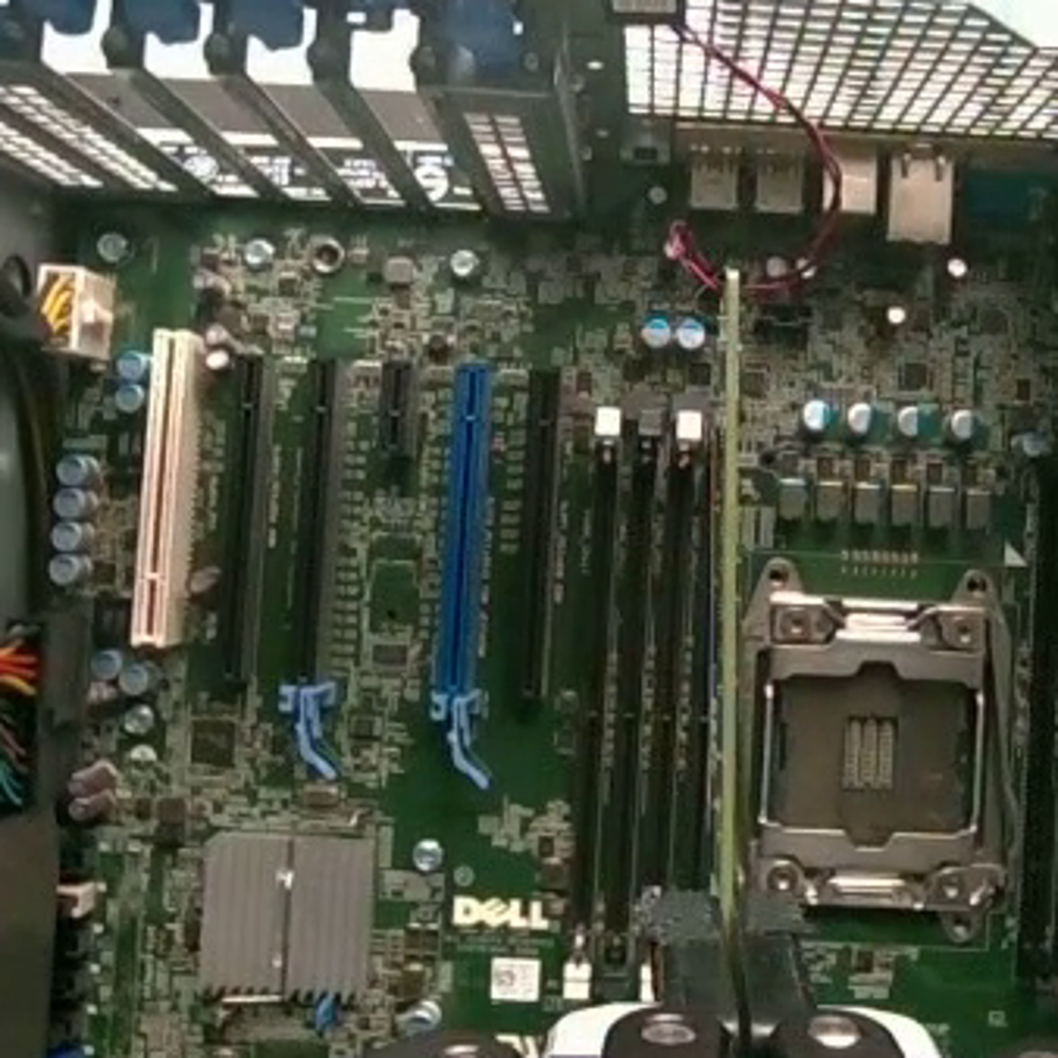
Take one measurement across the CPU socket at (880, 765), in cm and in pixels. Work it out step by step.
Actual size ≈ 8.4 cm
Edge pixels: (875, 599), (885, 908)
Size in the image = sqrt((885 - 875)^2 + (908 - 599)^2) = 309 px
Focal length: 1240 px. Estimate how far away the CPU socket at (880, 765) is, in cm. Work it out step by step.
Distance from the camera = focal length * actual size / size in the image = 1240 * 8.4 / 309 = 33.7 cm
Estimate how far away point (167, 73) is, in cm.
24.7
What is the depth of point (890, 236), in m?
0.320
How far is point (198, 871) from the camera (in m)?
0.338
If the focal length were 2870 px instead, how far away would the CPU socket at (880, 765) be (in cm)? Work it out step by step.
Distance from the camera = focal length * actual size / size in the image = 2870 * 8.4 / 309 = 78.0 cm
